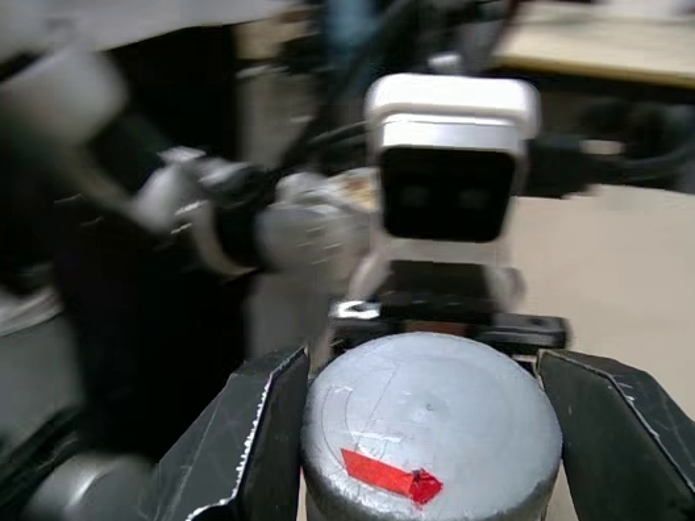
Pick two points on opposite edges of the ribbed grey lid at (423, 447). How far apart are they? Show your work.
Physical span ≈ 4.2 cm
Opposite edges: (303, 447), (560, 447)
Apparent span = 560 - 303 = 257 px
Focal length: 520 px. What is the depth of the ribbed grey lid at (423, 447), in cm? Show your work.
Distance = focal length * physical span / apparent span = 520 * 4.2 / 257 = 8.5 cm
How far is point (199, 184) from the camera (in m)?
0.313
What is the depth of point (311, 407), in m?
0.092
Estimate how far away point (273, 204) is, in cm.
30.2
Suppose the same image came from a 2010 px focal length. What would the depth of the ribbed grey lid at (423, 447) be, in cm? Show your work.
Distance = focal length * physical span / apparent span = 2010 * 4.2 / 257 = 32.8 cm
